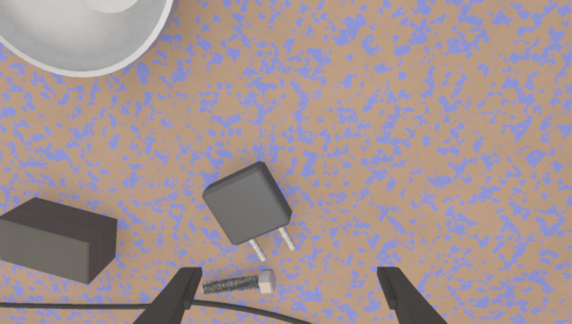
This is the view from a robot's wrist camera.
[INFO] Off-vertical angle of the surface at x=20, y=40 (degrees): 11
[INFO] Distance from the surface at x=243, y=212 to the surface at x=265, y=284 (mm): 48
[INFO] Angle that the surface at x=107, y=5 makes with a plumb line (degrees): 90
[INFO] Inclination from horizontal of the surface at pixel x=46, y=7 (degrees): 35
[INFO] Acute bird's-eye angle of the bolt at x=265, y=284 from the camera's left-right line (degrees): 13
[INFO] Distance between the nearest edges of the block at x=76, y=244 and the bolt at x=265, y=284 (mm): 59
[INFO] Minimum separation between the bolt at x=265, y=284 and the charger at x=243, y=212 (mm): 7
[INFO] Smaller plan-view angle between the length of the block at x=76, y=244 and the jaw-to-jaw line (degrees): 13
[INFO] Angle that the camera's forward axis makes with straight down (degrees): 21
